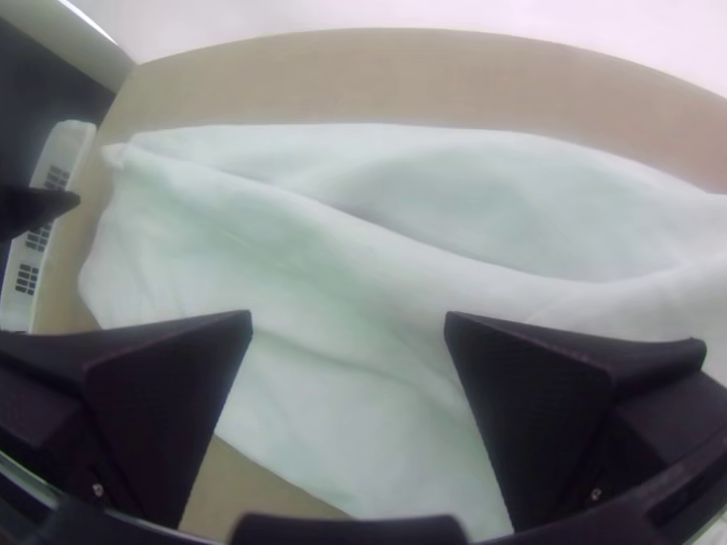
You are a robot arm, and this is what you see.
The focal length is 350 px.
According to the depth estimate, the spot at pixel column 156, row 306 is 25 centimetres from the camera.
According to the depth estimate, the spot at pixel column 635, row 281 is 11 centimetres from the camera.
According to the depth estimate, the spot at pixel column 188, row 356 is 7 centimetres from the camera.
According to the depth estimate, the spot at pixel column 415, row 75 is 21 centimetres from the camera.
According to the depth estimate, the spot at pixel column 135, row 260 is 27 centimetres from the camera.
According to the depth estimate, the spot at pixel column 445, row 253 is 16 centimetres from the camera.
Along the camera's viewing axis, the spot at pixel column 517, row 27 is 25 centimetres out.
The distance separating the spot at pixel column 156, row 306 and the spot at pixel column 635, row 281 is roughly 32 centimetres.
